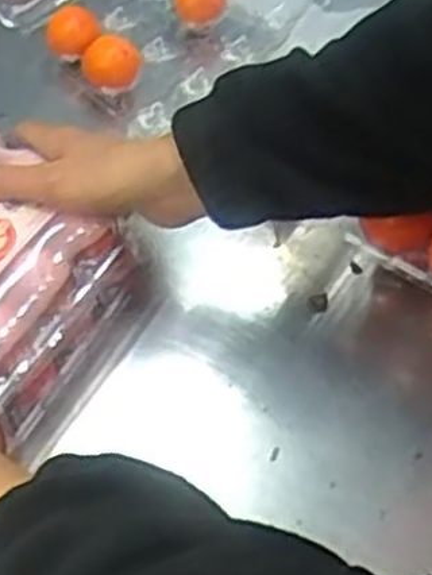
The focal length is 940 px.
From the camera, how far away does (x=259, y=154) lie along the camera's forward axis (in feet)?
1.647

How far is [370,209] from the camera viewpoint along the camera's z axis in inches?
20.39

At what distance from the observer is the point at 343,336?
642 mm

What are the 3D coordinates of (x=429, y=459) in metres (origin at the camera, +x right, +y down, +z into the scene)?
(0.133, 0.106, 0.591)

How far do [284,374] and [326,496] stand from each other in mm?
85

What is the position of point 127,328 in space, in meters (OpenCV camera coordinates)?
(-0.059, 0.027, 0.627)

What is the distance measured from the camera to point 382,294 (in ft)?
2.212

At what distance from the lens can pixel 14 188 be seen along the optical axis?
554 millimetres

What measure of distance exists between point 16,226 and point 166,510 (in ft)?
0.777

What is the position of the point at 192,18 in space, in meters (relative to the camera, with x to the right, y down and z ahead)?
(-0.019, -0.214, 0.738)

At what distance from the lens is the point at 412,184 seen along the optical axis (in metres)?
0.499

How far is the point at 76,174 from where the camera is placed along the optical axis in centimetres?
53.6

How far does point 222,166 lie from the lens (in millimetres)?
506

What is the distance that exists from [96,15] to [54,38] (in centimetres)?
4.6

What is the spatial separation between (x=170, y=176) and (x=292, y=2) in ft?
1.028

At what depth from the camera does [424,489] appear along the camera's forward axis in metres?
0.580
